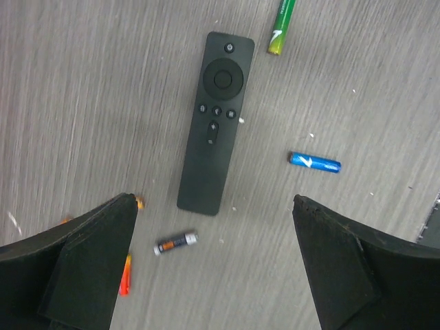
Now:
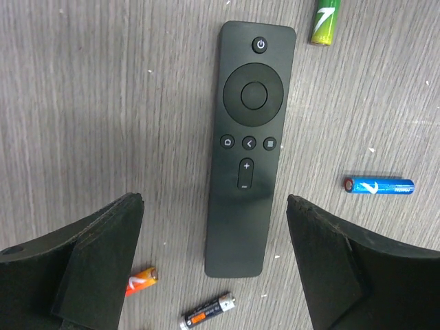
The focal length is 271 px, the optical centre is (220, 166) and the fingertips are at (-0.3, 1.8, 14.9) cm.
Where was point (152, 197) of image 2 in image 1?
[150, 144]
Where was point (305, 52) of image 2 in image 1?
[265, 58]
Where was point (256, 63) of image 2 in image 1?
[226, 58]
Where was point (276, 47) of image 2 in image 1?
[240, 50]
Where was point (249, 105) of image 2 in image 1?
[219, 85]
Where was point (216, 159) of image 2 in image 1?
[194, 119]
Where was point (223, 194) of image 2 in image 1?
[196, 146]
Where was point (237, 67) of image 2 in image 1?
[213, 60]
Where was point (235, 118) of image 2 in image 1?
[209, 93]
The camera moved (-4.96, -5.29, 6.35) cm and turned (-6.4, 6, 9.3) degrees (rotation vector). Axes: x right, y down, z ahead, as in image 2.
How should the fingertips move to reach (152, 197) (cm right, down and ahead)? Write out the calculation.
In image 1: (150, 144)
Lens distortion: small
Without the rotation = (150, 144) rotated by (6.4, -6, -9.3) degrees = (112, 127)
Shift in y = 127 - 197 = -70 px
Pixels from centre = 127 - 166 = -39 px
Depth = (focal length · move down - pixels from centre · move ahead) / shift = (271 · (-5.29) - (-39) · 6.35) / (-70) = (-1433.59 - (-247.65)) / (-70) = -1185.94 / (-70) = 16.9 cm
Right of the camera = (x - centre x) · depth / focal length = (152 - 220) · 16.9 / 271 = -4.2 cm
Down from the camera = (y - centre y) · depth / focal length = (197 - 166) · 16.9 / 271 = 1.9 cm
Offset = (right, down, depth) - fingertips = (-4.2, 1.9, 16.9) - (-0.3, 1.8, 14.9) = (-3.9, 0.1, 2.0) cm
Would closing now pinch that exact spot? maybe
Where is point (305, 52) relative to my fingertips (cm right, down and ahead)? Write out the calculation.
In image 1: (265, 58)
Lens distortion: small
Without the rotation = (265, 58) rotated by (6.4, -6, -9.3) degrees = (217, 18)
Shift in x = 217 - 305 = -88 px
Pixels from centre = 217 - 220 = -3 px
Depth = (focal length · move right - pixels from centre · move ahead) / shift = (271 · (-4.96) - (-3) · 6.35) / (-88) = (-1344.16 - (-19.05)) / (-88) = -1325.11 / (-88) = 15.1 cm
Right of the camera = (x - centre x) · depth / focal length = (305 - 220) · 15.1 / 271 = 4.7 cm
Down from the camera = (y - centre y) · depth / focal length = (52 - 166) · 15.1 / 271 = -6.4 cm
Offset = (right, down, depth) - fingertips = (4.7, -6.4, 15.1) - (-0.3, 1.8, 14.9) = (5.0, -8.2, 0.2) cm
Would closing now pinch that exact spot? no
